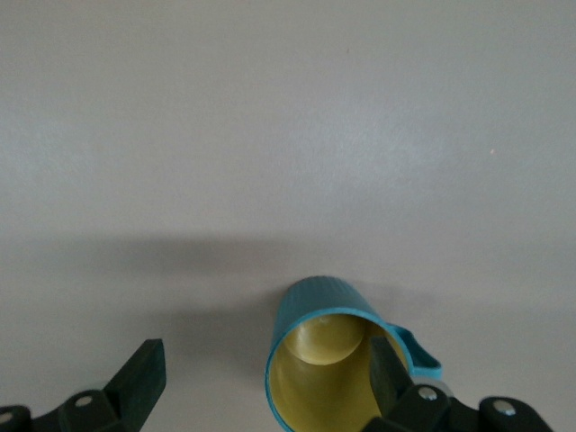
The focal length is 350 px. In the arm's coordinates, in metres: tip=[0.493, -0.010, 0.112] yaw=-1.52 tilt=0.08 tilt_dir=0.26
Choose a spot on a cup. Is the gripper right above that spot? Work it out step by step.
Cup: at (324, 360)
Where the gripper would land: (278, 287)
Offset right in the image: about 0.036 m
Offset up in the image: about -0.059 m
Image right, in the arm's axes = (cos(yaw), sin(yaw)) = (cos(-1.52), sin(-1.52)) = (0.051, -0.999)
Image up, in the arm's axes = (-sin(yaw), cos(yaw)) = (0.999, 0.051)
Move = offset right * image right + offset up * image up = 0.036 * (0.051, -0.999) + (-0.059) * (0.999, 0.051) = (-0.057, -0.039) m
Goal = tip + move = (0.493, -0.010) + (-0.057, -0.039) = (0.436, -0.049) m
Distance to move = sqrt((-0.057)^2 + (-0.039)^2) = 0.069 m
Lined up (within 0.02 m)? 0.069 >= 0.02, so no
